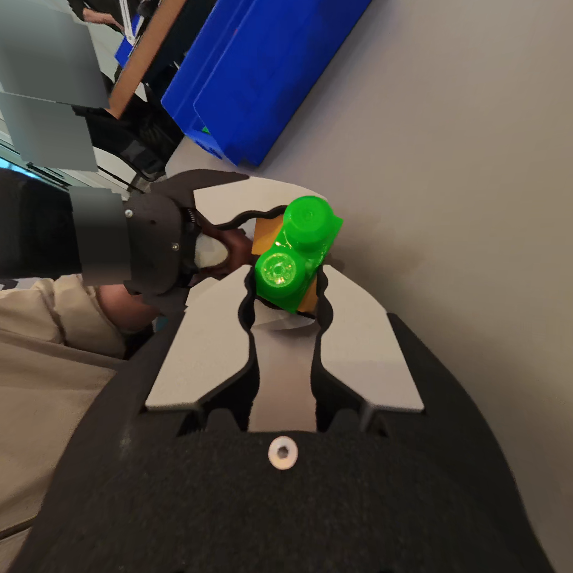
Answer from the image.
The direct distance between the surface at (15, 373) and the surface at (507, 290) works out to 46.6 cm.
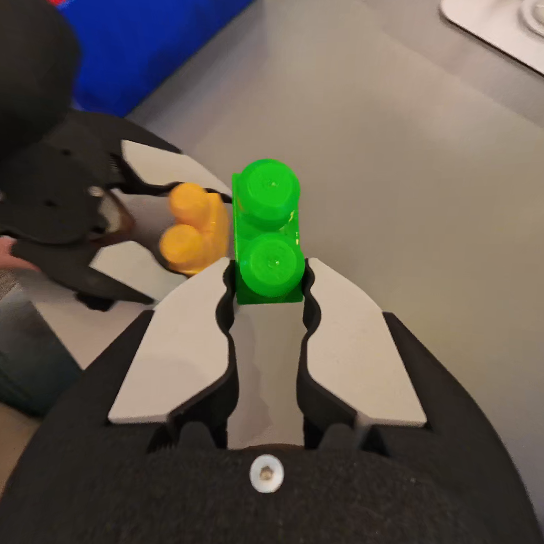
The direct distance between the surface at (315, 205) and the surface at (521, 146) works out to 21.9 cm.
